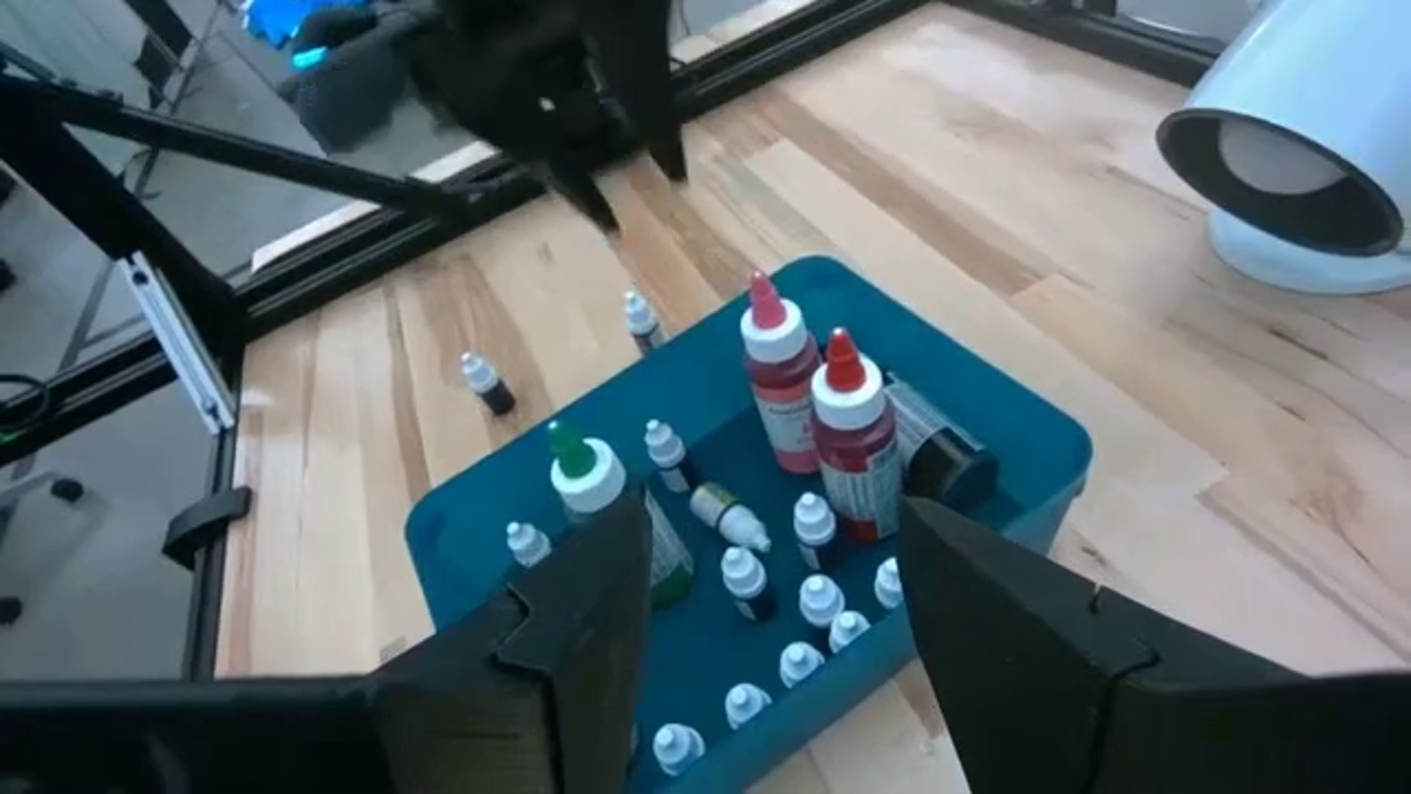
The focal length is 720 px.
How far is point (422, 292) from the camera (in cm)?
60.3
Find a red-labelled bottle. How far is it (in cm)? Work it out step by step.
Position in the image: (854, 415)
Edge pixels: (814, 441), (895, 429)
Span in pixels = √((895 - 814)² + (441 - 429)²) = 82 px
Actual span ≈ 3.2 cm
Depth = focal length · actual span / span in pixels = 720 · 3.2 / 82 = 28.1 cm
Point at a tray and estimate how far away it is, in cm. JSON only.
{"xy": [684, 387], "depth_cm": 36.6}
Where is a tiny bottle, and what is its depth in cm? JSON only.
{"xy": [741, 570], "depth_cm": 30.2}
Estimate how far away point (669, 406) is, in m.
0.367
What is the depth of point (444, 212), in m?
0.639
